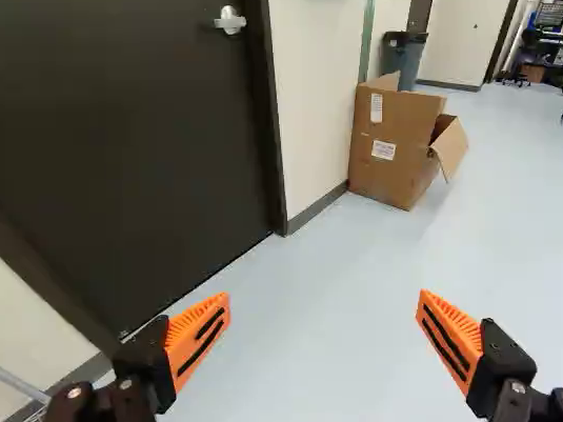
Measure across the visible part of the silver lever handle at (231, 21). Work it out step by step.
Physical span: about 8.1 cm
Edges: (220, 14), (241, 28)
Span in pixels = sqrt((241 - 220)^2 + (28 - 14)^2) = 25 px
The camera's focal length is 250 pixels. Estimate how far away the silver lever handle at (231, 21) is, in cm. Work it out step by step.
Depth = focal length * physical span / span in pixels = 250 * 8.1 / 25 = 81.0 cm
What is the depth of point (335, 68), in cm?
123.9
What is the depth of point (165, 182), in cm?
92.3
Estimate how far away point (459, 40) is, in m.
4.428
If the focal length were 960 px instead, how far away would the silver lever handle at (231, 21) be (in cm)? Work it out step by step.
Depth = focal length * physical span / span in pixels = 960 * 8.1 / 25 = 311.0 cm
